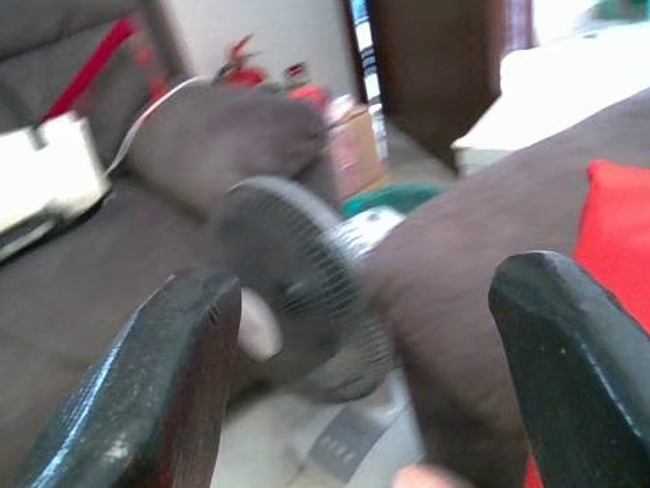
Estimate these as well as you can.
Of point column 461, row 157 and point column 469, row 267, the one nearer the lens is point column 469, row 267.
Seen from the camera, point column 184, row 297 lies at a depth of 8.3 centimetres.
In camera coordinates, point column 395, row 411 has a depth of 93.2 centimetres.
